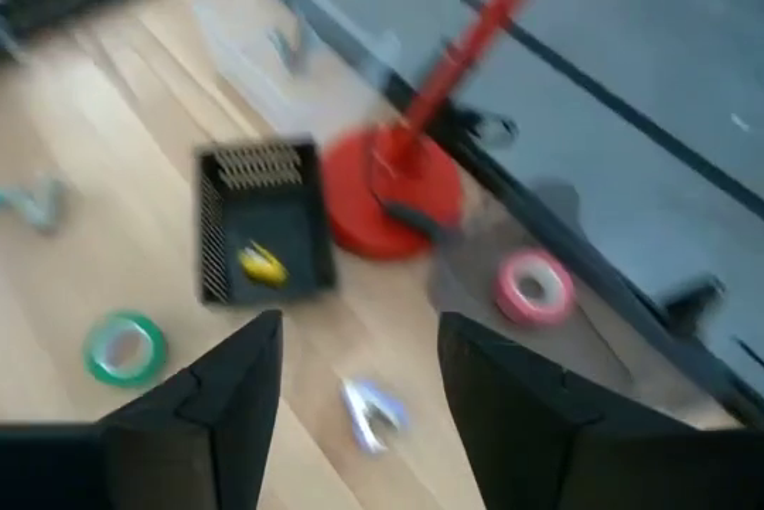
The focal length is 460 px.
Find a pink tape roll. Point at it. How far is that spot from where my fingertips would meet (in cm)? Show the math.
Where the fingertips would meet: pixel (367, 331), depth ≈ 10.9 cm
Pink tape roll: pixel (539, 306), depth ≈ 39.3 cm
Ahead = object depth - fingertip depth = 39.3 - 10.9 = 28.4 cm
Right of the fingertips ≈ 17.6 cm
Down from the fingertips ≈ 2.8 cm
Distance = √(ahead² + right² + down²) = √(28.4² + 17.6² + 2.8²) = 33.5 cm
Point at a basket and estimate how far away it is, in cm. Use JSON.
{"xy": [259, 189], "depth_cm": 47.1}
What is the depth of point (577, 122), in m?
1.478
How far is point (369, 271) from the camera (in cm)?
43.8
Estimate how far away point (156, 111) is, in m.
0.515
